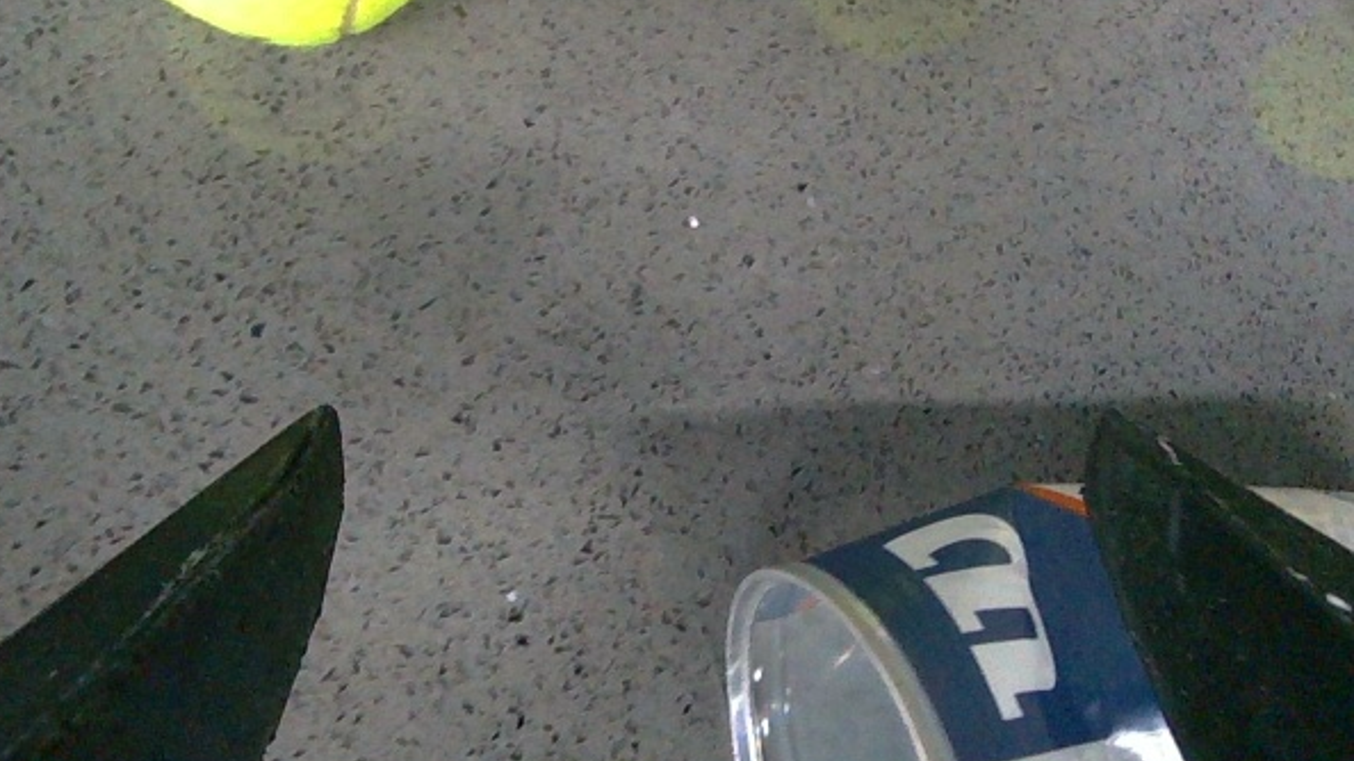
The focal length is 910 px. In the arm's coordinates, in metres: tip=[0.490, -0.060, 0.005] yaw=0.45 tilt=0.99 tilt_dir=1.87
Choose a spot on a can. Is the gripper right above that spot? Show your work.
Can: pixel (951, 652)
Going straight down, the gripper lands at: (553, 558)
Error right in the picture ~ 0.053 m
Error up in the picture ~ -0.018 m
Picture right, in the arm's axes = (cos(yaw), sin(yaw)) = (cos(0.45), sin(0.45)) = (0.900, 0.435)
Picture up, in the arm's axes = (-sin(yaw), cos(yaw)) = (-0.435, 0.900)
Move = error right * picture right + error up * picture up = 0.053 * (0.900, 0.435) + (-0.018) * (-0.435, 0.900) = (0.056, 0.007) m
Target = tip + move = (0.490, -0.060) + (0.056, 0.007) = (0.546, -0.053) m
Length of the move = sqrt(0.056**2 + 0.007**2) = 0.056 m
Lined up (within 0.02 m)? 0.056 >= 0.02, so no
